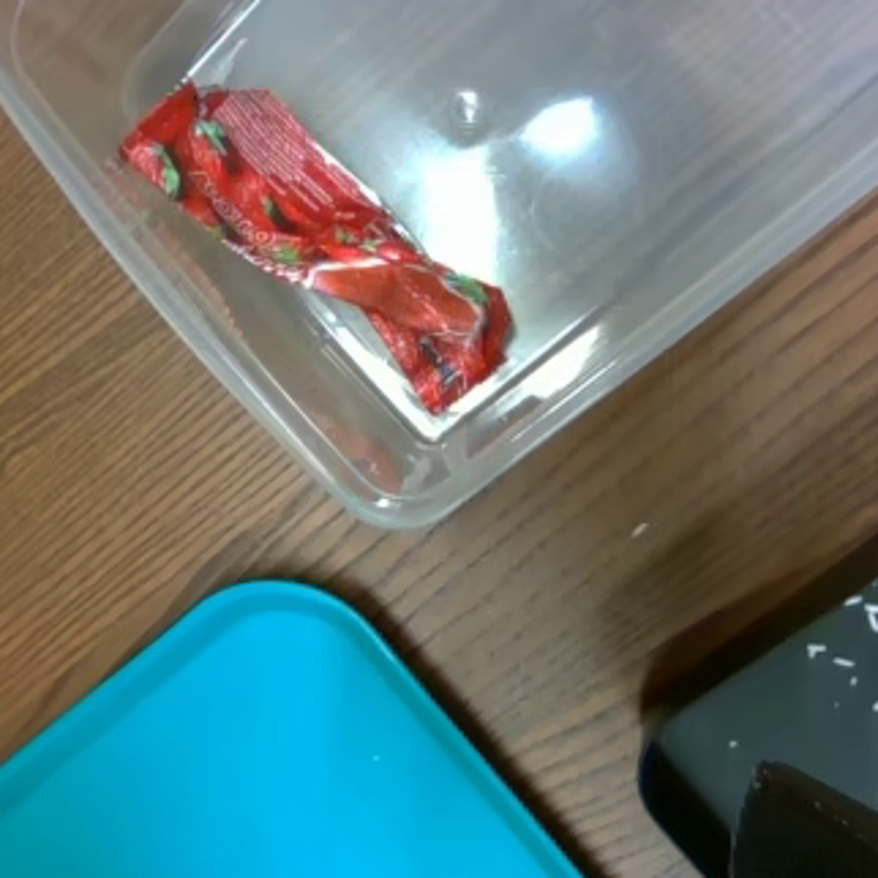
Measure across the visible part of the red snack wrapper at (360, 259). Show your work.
Real span ≈ 13.4 cm
Edge pixels: (164, 99), (496, 370)
Span in the image = √((496 - 164)² + (370 - 99)²) = 429 px
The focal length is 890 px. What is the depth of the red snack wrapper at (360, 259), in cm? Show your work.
Depth = focal length · real span / span in the image = 890 · 13.4 / 429 = 27.8 cm
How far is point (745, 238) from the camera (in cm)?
28.6
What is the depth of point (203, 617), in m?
0.336
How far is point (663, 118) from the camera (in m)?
0.285
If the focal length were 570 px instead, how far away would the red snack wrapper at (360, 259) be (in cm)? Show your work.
Depth = focal length · real span / span in the image = 570 · 13.4 / 429 = 17.8 cm
